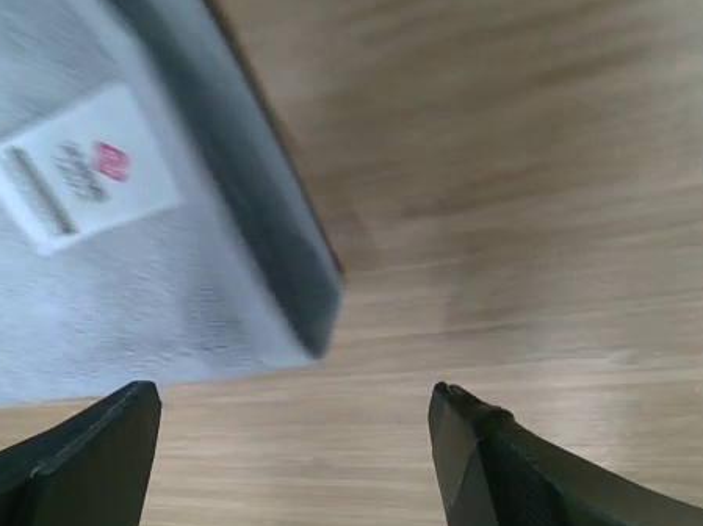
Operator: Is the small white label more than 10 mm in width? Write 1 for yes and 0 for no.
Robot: 1
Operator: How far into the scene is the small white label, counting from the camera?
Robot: ~167 mm
